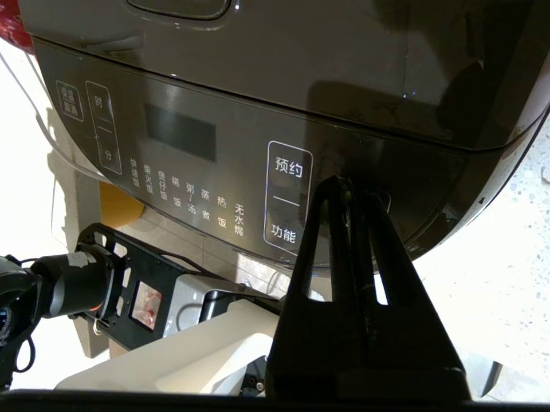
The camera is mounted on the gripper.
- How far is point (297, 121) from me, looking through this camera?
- Close to 0.13 m.
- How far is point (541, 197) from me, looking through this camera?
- Close to 0.25 m.
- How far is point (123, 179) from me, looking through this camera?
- Close to 0.20 m.
